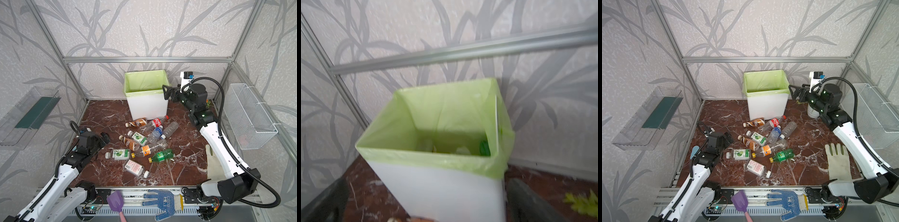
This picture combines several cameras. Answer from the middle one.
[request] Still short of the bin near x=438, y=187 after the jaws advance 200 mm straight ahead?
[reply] no
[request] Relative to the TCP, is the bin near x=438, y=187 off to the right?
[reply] yes
